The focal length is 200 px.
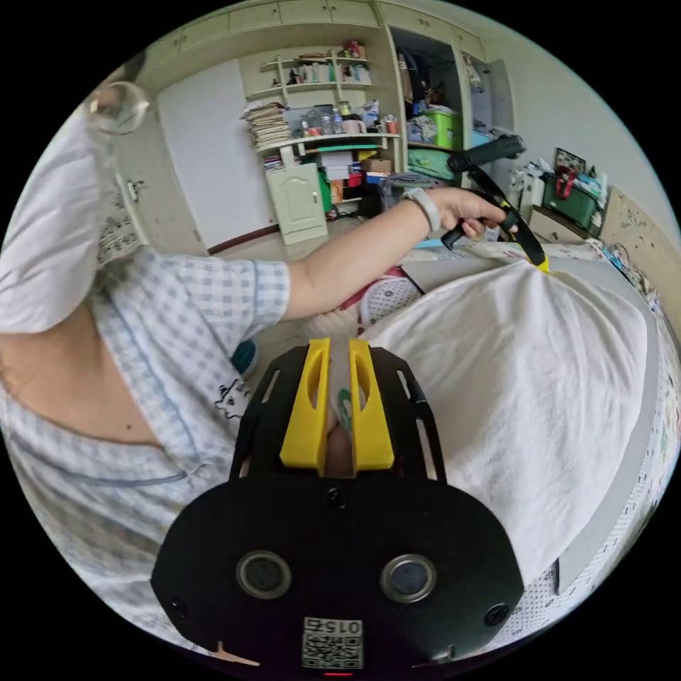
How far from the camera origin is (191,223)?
1.720 metres

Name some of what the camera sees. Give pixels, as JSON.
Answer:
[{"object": "person", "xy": [142, 340]}, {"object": "white long sleeve", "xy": [539, 383]}]

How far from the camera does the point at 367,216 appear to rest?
2065 millimetres

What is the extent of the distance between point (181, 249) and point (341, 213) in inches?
75.46

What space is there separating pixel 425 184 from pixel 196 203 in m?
2.459

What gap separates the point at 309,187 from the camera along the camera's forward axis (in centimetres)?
149.3

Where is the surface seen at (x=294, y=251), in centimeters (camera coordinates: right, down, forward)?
(-44.3, -89.0, 176.2)

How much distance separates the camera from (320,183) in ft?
5.205

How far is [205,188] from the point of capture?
1.555 meters

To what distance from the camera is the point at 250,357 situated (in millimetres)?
857

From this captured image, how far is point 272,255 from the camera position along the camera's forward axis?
1.783m

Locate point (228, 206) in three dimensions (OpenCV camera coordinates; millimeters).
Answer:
(-1347, -1649, 1818)

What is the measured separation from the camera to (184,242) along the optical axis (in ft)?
5.198
